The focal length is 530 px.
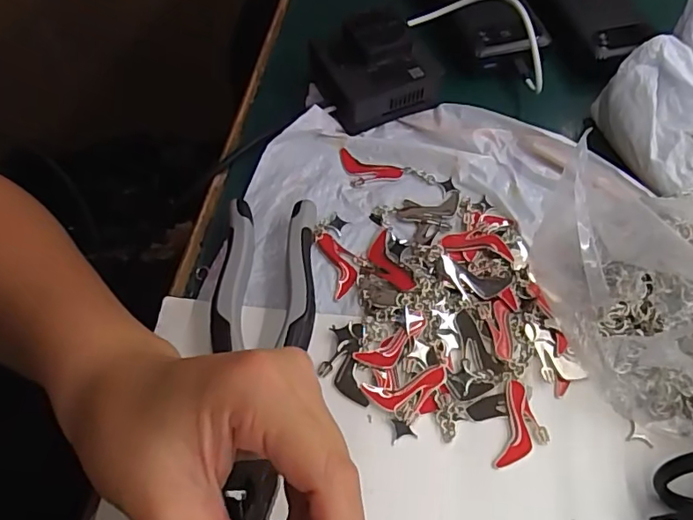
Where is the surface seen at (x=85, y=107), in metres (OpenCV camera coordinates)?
(-0.466, -0.274, 1.009)

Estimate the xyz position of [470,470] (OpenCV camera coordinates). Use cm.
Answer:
(6.6, 11.0, 26.9)

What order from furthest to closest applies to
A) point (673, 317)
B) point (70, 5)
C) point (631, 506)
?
point (70, 5) > point (673, 317) > point (631, 506)

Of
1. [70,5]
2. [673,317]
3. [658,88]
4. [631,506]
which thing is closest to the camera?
[631,506]

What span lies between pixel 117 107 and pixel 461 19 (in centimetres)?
78.9

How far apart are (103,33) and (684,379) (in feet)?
3.363

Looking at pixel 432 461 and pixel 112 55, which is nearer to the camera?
pixel 432 461

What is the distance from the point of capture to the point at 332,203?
354 millimetres

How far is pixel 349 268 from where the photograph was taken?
0.330 m

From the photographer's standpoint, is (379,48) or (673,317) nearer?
(673,317)

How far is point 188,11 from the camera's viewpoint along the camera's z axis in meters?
0.904

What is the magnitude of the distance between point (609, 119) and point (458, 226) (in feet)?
0.471

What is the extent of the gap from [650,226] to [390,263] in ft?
0.509

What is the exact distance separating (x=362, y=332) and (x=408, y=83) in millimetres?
182

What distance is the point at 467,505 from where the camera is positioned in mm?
261

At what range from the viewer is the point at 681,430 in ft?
0.884

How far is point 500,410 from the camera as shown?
282mm

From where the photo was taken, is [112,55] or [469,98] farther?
[112,55]

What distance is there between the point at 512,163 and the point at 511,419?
181 millimetres

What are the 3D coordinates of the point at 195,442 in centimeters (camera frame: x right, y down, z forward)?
(-4.7, 5.8, 17.2)

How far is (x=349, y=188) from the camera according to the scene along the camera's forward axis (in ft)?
1.187

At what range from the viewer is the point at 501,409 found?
11.13 inches

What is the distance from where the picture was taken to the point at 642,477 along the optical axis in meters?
0.266
